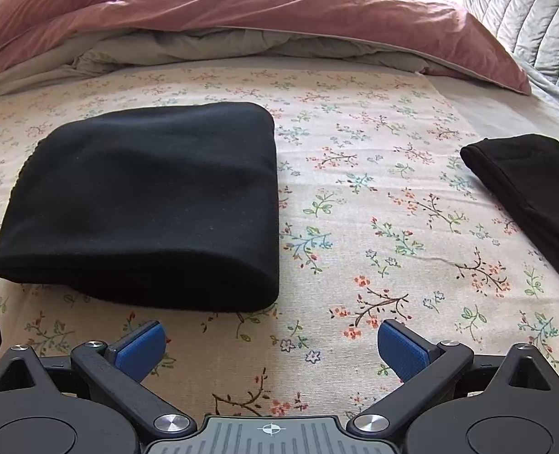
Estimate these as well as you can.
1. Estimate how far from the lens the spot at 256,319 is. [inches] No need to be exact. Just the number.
8
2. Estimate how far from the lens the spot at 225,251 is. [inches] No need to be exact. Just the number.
8
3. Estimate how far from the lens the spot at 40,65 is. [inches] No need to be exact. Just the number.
25
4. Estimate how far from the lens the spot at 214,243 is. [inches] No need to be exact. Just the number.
8
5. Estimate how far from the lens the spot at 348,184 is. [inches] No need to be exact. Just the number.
13
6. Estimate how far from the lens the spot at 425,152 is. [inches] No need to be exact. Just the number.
16
